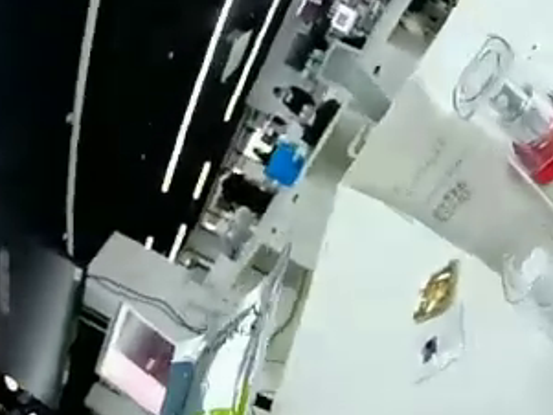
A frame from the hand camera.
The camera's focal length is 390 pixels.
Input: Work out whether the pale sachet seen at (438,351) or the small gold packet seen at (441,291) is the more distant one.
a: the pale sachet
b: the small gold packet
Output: b
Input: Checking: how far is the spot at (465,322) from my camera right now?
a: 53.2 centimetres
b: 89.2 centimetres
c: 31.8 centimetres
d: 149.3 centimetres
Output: c
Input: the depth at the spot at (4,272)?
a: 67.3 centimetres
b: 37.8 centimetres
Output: a
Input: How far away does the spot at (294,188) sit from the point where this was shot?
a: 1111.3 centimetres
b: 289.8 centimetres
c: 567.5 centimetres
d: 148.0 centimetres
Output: b
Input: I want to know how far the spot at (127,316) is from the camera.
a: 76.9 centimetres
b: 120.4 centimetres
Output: a
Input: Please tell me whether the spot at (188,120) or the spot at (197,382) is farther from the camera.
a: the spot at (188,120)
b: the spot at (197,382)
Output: a
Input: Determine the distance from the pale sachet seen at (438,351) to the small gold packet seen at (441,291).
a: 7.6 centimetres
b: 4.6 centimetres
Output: a
